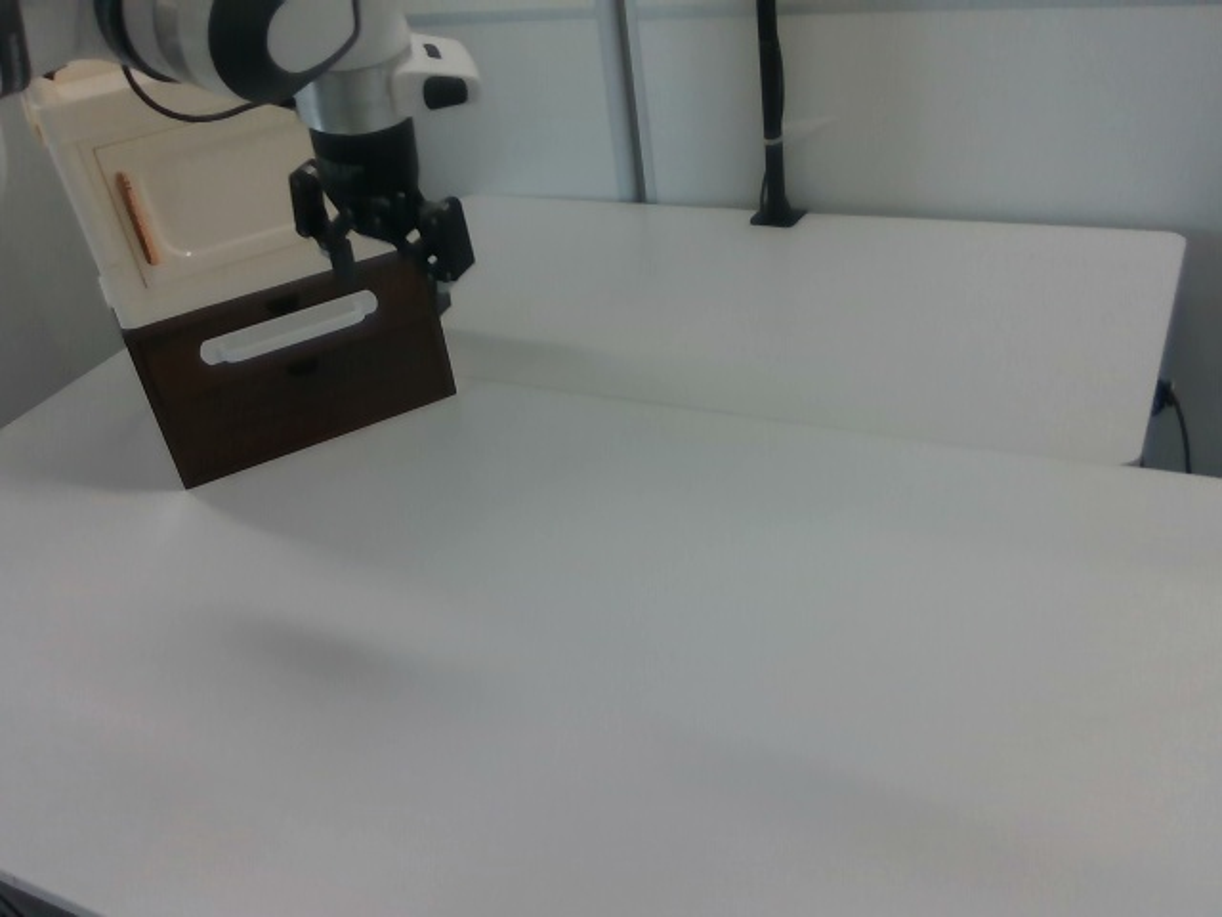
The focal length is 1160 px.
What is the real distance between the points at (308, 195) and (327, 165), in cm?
7.5
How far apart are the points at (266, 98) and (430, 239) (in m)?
0.208
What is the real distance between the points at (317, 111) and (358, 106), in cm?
3.0
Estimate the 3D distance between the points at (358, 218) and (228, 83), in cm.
21.3
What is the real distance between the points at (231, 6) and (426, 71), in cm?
16.6
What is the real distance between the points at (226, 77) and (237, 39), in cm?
2.6
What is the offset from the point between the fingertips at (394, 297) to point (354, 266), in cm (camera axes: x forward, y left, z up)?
1.0, 3.5, 2.7
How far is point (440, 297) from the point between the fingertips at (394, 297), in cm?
5.5
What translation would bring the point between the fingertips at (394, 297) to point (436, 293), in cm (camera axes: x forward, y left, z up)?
-3.8, -4.0, -0.2
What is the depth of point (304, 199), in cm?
91.1
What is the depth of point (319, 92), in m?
0.787
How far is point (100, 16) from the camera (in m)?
0.707
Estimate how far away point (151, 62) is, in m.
0.715
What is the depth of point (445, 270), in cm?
89.1
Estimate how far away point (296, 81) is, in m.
0.712
